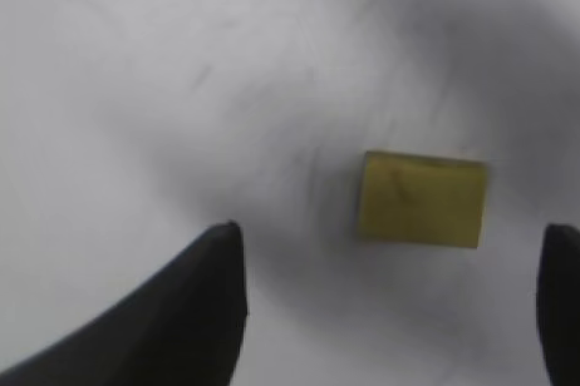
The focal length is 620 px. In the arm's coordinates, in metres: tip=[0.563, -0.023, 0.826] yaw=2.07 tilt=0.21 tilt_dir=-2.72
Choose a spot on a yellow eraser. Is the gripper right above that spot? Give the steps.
Yellow eraser: at (417, 198)
Spot straight below the gripper: (385, 211)
Error right in the image ≈ 0.008 m
Error up in the image ≈ 0.004 m
Image right, in the arm's axes = (cos(yaw), sin(yaw)) = (cos(2.07), sin(2.07)) = (-0.479, 0.878)
Image up, in the arm's axes = (-sin(yaw), cos(yaw)) = (-0.878, -0.479)
Move = error right × image right + error up × image up = 0.008 × (-0.479, 0.878) + 0.004 × (-0.878, -0.479) = (-0.007, 0.005) m
Target = tip + move = (0.563, -0.023) + (-0.007, 0.005) = (0.556, -0.018) m
Distance to move = √((-0.007)² + 0.005²) = 0.009 m
Lined up (within 0.02 m)? 0.009 < 0.02, so yes
